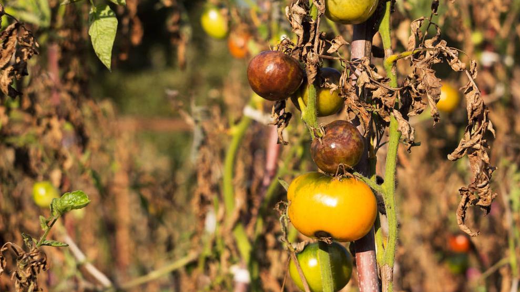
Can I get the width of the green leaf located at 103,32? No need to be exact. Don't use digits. two centimetres
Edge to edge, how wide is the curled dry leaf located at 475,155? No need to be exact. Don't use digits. three centimetres
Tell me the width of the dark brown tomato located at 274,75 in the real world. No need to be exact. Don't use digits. four centimetres
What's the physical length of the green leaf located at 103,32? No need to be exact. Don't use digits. five centimetres
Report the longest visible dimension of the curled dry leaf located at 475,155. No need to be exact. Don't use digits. thirteen centimetres
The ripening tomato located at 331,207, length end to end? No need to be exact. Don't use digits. seven centimetres
